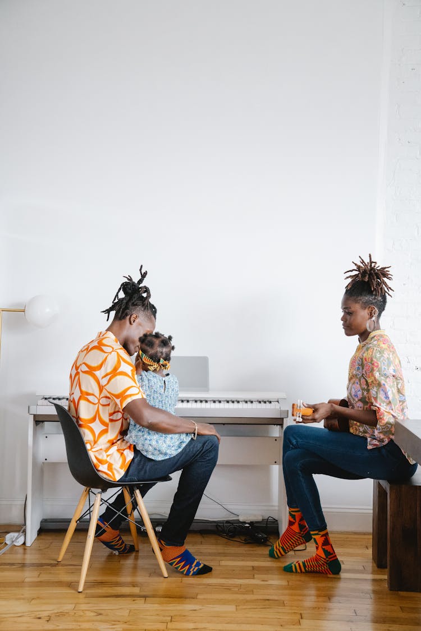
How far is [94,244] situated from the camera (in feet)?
11.8

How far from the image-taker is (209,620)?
7.61 feet

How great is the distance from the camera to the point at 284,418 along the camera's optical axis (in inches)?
123

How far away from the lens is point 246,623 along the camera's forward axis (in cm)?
230

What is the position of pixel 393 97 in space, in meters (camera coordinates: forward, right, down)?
(3.54, 1.05, -1.25)

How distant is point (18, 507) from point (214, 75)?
275cm

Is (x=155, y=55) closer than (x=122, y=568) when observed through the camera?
No

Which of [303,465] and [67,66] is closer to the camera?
[303,465]

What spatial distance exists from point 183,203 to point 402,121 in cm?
134

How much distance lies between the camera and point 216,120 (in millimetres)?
3617

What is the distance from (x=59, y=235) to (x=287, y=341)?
1.46 metres

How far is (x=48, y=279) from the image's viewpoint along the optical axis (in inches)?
142

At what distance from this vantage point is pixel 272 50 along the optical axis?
3.60 m

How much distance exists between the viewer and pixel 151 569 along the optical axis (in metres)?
2.81

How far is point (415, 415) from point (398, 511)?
3.35ft

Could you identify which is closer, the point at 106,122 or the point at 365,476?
the point at 365,476

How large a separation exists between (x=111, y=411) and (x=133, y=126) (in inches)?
72.1

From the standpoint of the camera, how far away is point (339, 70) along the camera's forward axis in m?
3.57

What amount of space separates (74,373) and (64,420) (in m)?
0.20

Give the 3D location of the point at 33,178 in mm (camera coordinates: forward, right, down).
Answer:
(3625, -1039, -803)

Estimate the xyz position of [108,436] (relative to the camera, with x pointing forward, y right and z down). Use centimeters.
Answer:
(260, -43, 51)
